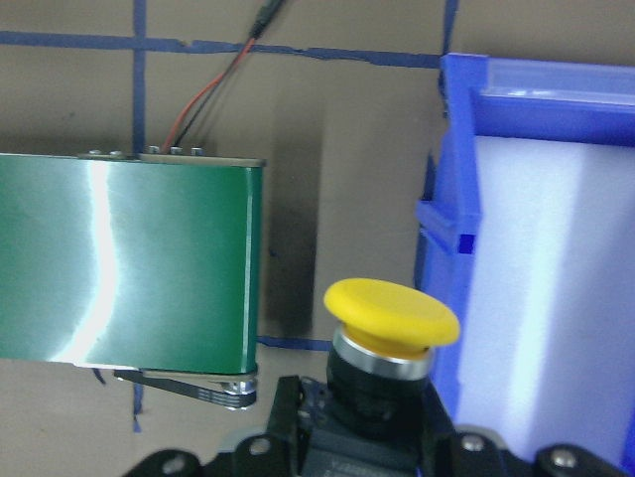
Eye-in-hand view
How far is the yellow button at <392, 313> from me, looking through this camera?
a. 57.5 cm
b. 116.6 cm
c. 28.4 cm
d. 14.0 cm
d
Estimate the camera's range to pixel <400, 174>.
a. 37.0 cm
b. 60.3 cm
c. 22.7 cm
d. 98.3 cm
a
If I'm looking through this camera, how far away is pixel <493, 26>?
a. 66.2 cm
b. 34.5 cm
b
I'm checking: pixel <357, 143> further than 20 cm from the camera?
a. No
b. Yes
b
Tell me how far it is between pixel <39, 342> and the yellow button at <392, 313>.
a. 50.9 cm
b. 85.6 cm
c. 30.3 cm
c
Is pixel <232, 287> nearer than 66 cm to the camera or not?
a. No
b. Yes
b
